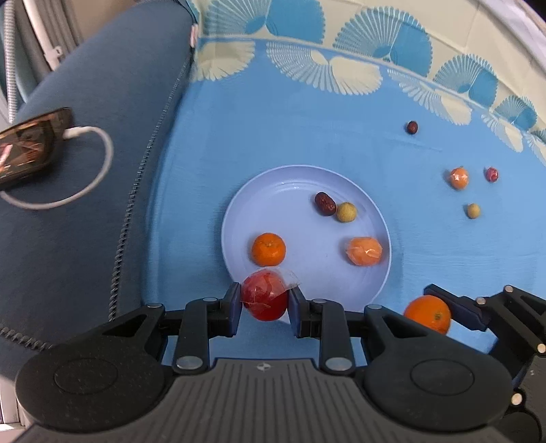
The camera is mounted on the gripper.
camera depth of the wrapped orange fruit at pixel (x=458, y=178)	34.2 centimeters
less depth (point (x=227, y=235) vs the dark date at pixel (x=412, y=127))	point (x=227, y=235)
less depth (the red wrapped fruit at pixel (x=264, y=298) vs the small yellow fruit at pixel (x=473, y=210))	the red wrapped fruit
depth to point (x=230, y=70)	44.4 centimeters
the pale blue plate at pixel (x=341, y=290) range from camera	27.0 centimeters
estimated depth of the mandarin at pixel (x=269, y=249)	26.1 centimeters
